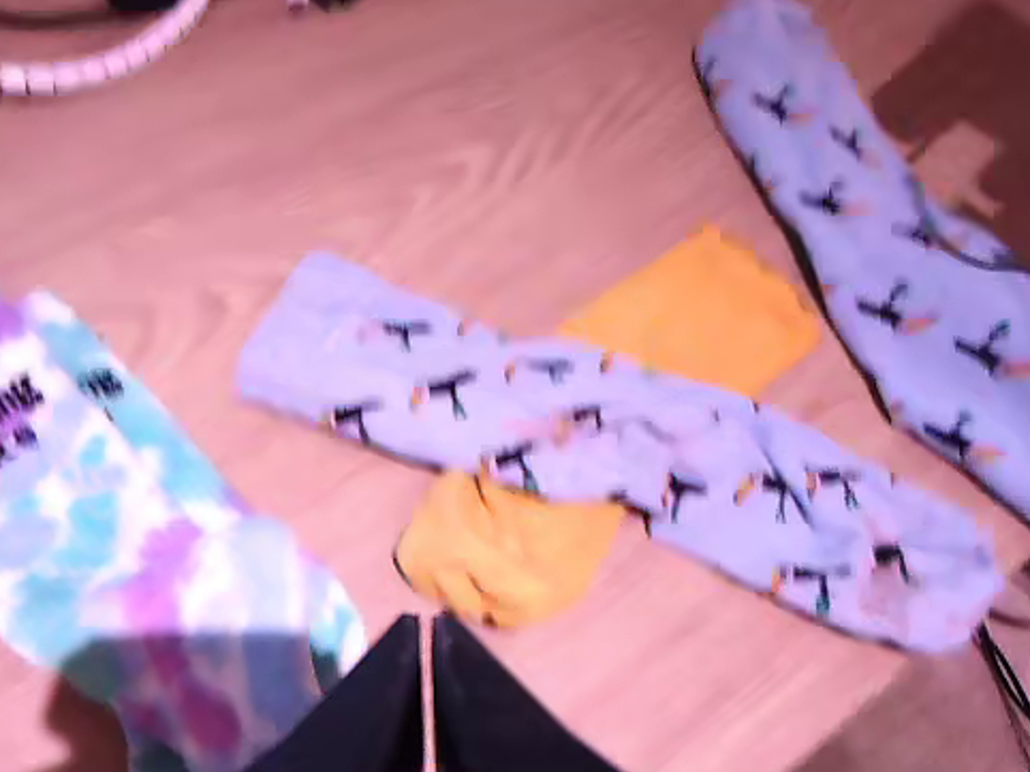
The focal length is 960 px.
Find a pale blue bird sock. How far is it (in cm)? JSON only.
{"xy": [616, 441], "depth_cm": 36.8}
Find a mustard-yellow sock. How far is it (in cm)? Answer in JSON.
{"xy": [520, 546], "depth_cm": 35.0}
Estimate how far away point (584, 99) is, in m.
0.488
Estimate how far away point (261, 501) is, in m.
0.368
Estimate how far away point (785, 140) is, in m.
0.465
